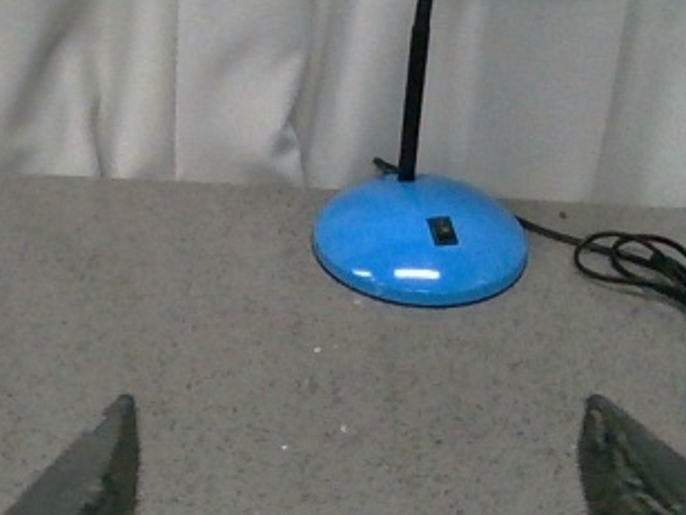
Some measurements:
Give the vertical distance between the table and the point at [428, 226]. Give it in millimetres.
31
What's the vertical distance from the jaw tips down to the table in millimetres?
250
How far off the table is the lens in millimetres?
320
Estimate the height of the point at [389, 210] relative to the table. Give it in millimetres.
28
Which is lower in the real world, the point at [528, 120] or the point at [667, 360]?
point at [667, 360]
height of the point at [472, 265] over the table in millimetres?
19
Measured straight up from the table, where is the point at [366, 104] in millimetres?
68
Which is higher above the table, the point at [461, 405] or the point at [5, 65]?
point at [5, 65]
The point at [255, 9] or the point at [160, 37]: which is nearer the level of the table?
point at [160, 37]
